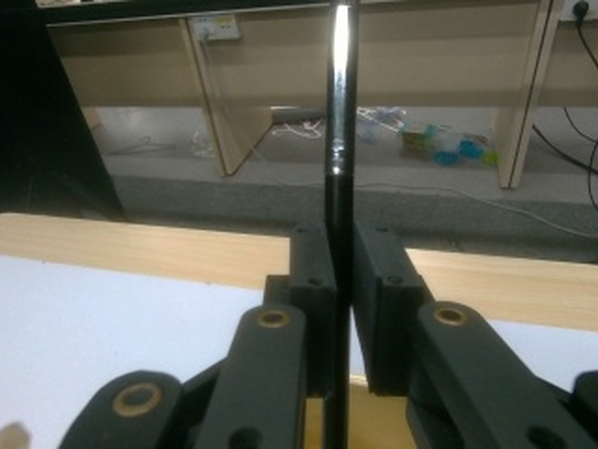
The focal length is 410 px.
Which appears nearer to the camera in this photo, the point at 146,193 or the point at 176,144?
the point at 146,193

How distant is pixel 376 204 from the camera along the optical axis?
5.028 ft

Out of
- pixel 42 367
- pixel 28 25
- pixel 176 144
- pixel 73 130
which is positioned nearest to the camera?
pixel 42 367

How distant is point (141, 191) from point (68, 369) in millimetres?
1553

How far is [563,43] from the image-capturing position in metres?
1.17

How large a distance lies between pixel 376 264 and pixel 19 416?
318mm

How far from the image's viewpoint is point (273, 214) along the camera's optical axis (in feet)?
5.02

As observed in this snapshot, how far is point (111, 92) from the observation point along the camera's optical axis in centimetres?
163.0

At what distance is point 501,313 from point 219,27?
1331 mm

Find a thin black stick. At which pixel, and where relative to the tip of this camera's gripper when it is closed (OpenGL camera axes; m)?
(339,141), offset (0.000, 0.027, 0.011)

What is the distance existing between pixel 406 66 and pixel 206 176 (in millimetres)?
941

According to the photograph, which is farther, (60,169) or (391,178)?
(391,178)

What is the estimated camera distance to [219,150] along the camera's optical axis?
1.67m

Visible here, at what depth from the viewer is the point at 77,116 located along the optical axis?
3.936 ft

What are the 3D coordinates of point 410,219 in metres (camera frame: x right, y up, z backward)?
(0.397, 0.017, -1.448)

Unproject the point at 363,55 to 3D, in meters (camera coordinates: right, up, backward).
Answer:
(0.214, 0.562, -1.343)

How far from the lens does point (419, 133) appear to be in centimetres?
184.7

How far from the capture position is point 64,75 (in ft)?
3.72
